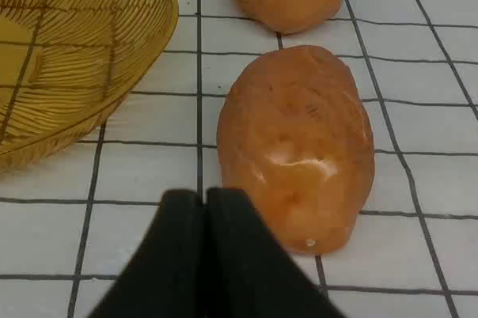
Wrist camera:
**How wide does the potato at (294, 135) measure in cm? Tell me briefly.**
Looks like 6.2 cm.

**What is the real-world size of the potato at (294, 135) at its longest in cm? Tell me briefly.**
About 8.9 cm.

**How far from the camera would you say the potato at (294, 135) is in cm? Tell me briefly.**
27.6 cm from the camera.

